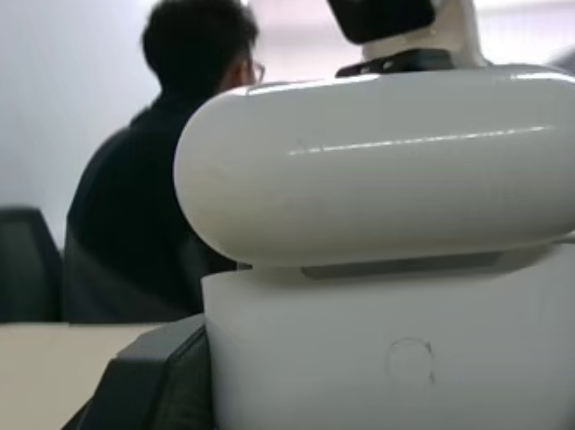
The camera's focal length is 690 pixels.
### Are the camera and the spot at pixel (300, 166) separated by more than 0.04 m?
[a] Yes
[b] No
[a] Yes

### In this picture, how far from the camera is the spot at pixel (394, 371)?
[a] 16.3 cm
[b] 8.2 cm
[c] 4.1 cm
[b] 8.2 cm

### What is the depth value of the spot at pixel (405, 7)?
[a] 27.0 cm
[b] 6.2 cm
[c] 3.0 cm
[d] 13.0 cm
[a] 27.0 cm

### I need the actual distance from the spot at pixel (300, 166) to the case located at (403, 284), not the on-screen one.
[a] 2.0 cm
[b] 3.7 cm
[a] 2.0 cm

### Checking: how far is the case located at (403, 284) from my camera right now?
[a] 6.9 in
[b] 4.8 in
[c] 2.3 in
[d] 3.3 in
[d] 3.3 in

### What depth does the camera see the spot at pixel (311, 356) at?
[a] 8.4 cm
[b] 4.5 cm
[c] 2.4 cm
[a] 8.4 cm

